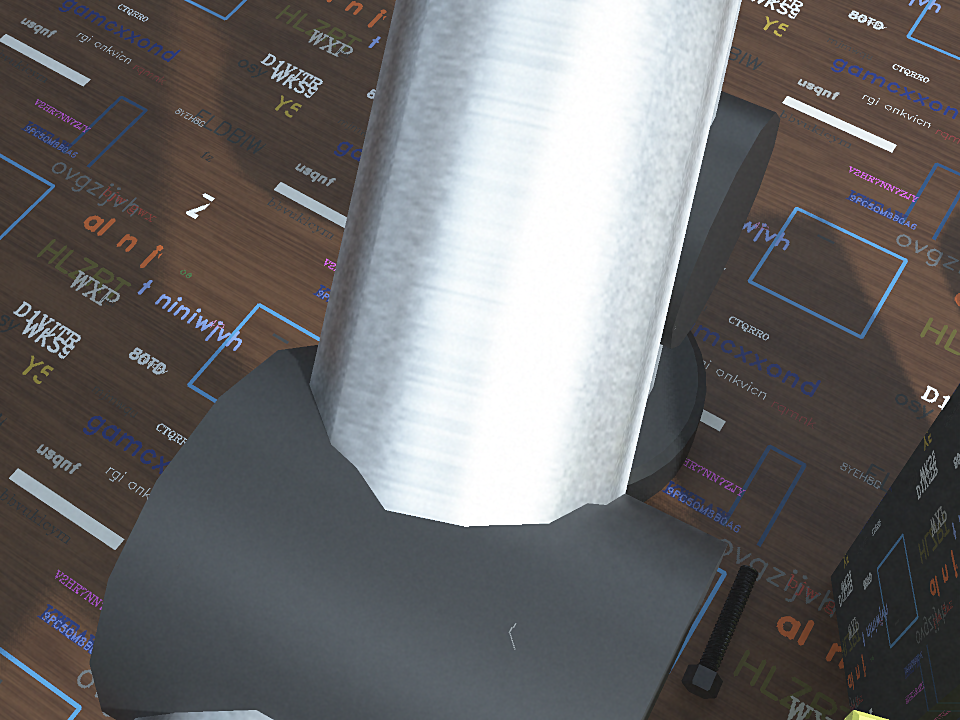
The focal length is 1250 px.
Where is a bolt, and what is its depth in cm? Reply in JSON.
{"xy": [708, 665], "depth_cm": 48.0}
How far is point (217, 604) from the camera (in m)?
0.204
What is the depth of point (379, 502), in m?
0.207
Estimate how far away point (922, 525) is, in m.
0.399
